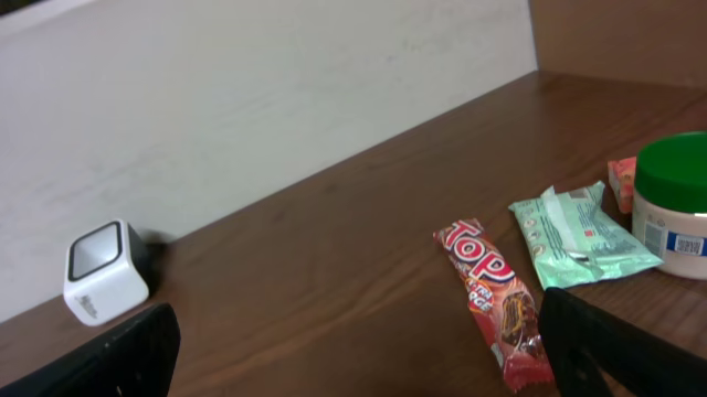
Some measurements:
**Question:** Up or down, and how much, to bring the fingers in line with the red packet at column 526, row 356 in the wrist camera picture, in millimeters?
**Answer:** I'd say 94mm down.

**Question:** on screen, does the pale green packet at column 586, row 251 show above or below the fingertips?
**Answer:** In the image, the pale green packet at column 586, row 251 is above the fingertips.

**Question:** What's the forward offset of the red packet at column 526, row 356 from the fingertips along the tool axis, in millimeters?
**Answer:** It's 73mm.

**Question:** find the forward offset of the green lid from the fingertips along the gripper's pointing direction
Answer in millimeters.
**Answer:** 134mm in the pointing direction.

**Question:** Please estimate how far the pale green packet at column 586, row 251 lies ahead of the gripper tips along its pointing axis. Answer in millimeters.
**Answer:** 139mm in the pointing direction.

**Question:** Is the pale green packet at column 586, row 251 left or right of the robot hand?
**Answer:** Hmm, right.

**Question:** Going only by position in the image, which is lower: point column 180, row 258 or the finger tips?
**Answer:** The finger tips are lower in the image.

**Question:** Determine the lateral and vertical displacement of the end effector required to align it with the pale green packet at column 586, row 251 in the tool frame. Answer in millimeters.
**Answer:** It's 163mm right and 67mm down in the gripper's frame.

